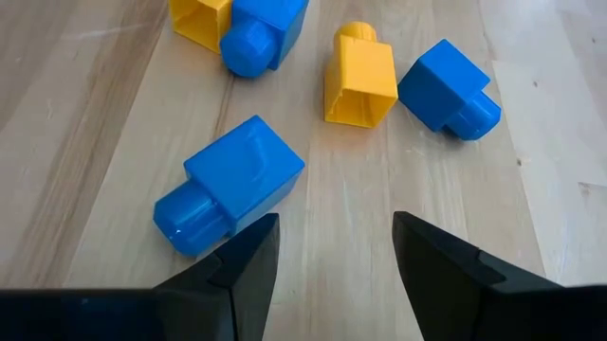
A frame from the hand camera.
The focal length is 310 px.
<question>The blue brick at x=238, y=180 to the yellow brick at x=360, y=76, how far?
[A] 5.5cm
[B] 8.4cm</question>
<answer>B</answer>
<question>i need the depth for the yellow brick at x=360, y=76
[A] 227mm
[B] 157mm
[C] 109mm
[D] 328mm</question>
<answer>B</answer>
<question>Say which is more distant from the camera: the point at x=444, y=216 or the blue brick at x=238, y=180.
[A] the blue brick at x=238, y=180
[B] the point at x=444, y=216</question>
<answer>B</answer>
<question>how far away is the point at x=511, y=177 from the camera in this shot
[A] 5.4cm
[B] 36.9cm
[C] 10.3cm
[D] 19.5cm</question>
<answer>D</answer>
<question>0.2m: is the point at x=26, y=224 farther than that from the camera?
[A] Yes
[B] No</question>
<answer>B</answer>
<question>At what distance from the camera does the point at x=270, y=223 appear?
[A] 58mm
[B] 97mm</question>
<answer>B</answer>
